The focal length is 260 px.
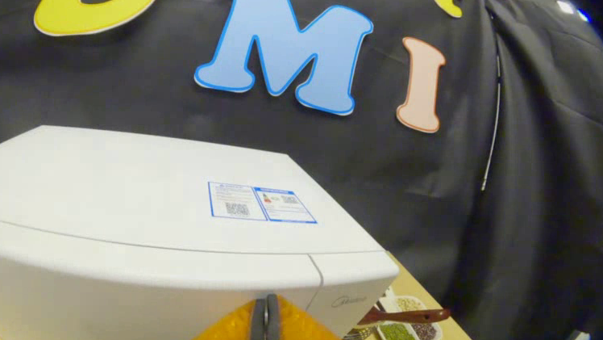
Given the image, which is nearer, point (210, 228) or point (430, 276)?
point (210, 228)

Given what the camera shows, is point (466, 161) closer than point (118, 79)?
No

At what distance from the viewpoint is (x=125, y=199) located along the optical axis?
0.15 metres

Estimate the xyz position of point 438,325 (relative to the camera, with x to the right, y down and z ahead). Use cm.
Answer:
(33.0, 37.5, 41.8)

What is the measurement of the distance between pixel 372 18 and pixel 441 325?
855 mm

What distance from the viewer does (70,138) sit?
216 millimetres

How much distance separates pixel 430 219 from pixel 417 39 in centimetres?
61.9

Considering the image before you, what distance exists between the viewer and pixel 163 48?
15.57 inches

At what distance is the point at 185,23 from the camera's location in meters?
0.40

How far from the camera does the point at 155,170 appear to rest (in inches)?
8.40

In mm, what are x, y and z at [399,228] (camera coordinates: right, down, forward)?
(296, 188, 712)

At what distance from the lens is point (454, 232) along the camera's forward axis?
2.613 ft

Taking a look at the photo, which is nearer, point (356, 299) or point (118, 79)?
point (356, 299)

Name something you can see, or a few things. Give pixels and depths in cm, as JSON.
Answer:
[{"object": "microwave", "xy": [131, 247], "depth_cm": 11.5}]

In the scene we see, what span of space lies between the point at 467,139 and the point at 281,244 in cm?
83.9

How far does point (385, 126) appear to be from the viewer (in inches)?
24.87

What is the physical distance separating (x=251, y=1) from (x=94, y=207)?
1.729 feet

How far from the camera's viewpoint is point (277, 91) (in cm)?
51.8
